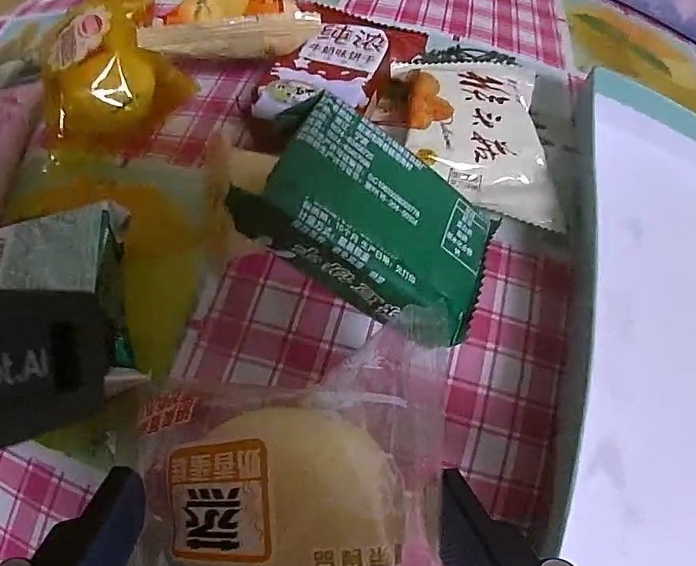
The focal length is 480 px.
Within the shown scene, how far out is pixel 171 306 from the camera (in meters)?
0.155

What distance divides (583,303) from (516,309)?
0.026m

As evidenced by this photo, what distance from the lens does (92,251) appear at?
5.24 inches

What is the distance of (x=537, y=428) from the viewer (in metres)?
0.142

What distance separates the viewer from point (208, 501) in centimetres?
9.3

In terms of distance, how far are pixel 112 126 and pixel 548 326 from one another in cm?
18.2

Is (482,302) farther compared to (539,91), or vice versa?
(539,91)

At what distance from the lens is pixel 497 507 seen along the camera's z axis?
0.427 ft

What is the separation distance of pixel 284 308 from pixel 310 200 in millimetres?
51

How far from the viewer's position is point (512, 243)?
172mm

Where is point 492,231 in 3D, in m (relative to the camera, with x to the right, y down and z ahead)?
(0.047, -0.017, 0.152)

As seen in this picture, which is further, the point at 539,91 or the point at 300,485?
the point at 539,91

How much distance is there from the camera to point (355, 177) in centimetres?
12.4

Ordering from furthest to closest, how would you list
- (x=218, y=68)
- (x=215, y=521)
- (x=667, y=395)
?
(x=218, y=68), (x=667, y=395), (x=215, y=521)

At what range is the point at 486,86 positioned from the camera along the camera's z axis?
18.2cm

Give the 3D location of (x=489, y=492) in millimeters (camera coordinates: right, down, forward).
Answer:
(45, 62, 132)

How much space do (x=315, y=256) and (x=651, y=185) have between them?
0.553ft

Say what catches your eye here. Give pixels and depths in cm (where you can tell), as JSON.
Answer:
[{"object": "clear-wrapped round bun", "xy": [288, 506]}, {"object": "dark green packet", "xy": [372, 208], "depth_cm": 12.5}]
